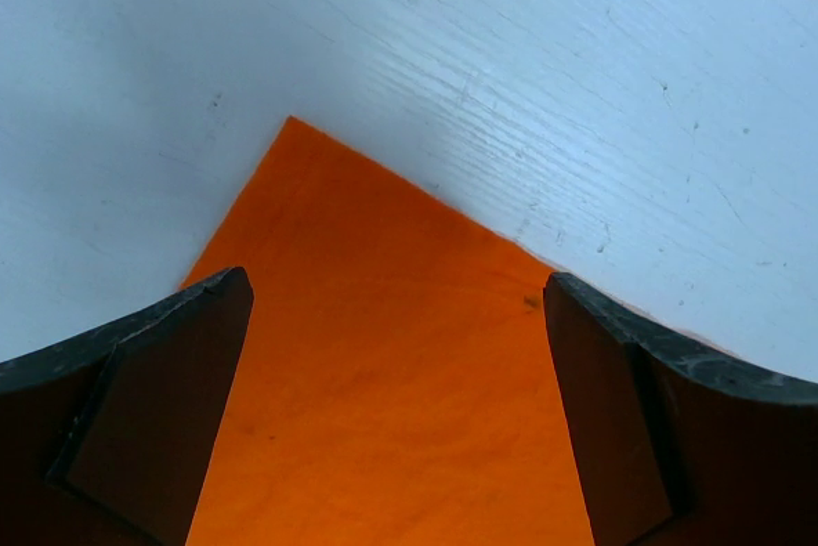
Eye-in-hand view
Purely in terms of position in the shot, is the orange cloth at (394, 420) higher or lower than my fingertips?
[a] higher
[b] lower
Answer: [b]
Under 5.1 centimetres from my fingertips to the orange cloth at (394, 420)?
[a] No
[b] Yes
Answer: [a]
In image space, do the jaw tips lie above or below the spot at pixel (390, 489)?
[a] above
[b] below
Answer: [a]
